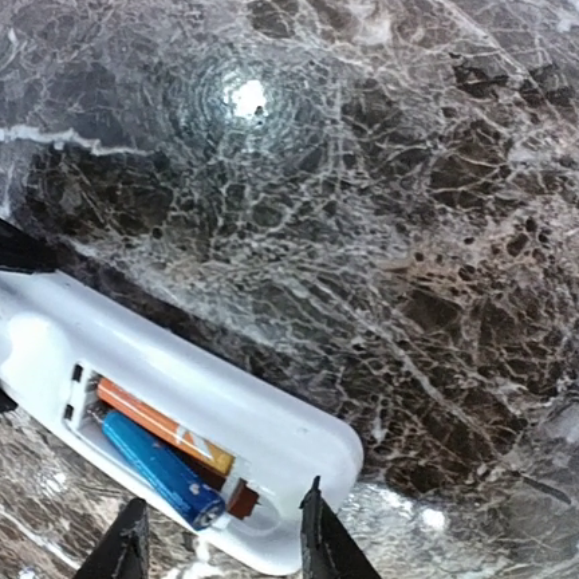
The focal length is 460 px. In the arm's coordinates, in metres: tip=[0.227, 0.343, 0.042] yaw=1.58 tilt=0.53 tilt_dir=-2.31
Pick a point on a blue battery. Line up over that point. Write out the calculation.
Blue battery: at (199, 504)
Going straight down, the gripper lands at: (244, 494)
Gap right in the image: about -0.009 m
Gap up in the image: about -0.002 m
Image right, in the arm's axes = (cos(yaw), sin(yaw)) = (cos(1.58), sin(1.58)) = (-0.009, 1.000)
Image up, in the arm's axes = (-sin(yaw), cos(yaw)) = (-1.000, -0.009)
Move = gap right * image right + gap up * image up = -0.009 * (-0.009, 1.000) + (-0.002) * (-1.000, -0.009) = (0.002, -0.009) m
Goal = tip + move = (0.227, 0.343) + (0.002, -0.009) = (0.229, 0.334) m
Length of the move = sqrt(0.002^2 + (-0.009)^2) = 0.009 m
Lined up before the move (within 0.02 m)? 0.009 < 0.02, so yes
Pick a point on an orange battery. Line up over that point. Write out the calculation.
Orange battery: at (165, 428)
Going straight down, the gripper lands at: (244, 494)
Gap right in the image: about -0.022 m
Gap up in the image: about 0.014 m
Image right, in the arm's axes = (cos(yaw), sin(yaw)) = (cos(1.58), sin(1.58)) = (-0.009, 1.000)
Image up, in the arm's axes = (-sin(yaw), cos(yaw)) = (-1.000, -0.009)
Move = gap right * image right + gap up * image up = -0.022 * (-0.009, 1.000) + 0.014 * (-1.000, -0.009) = (-0.014, -0.022) m
Goal = tip + move = (0.227, 0.343) + (-0.014, -0.022) = (0.213, 0.321) m
Length of the move = sqrt((-0.014)^2 + (-0.022)^2) = 0.026 m
Lined up before the move (within 0.02 m)? 0.026 >= 0.02, so no
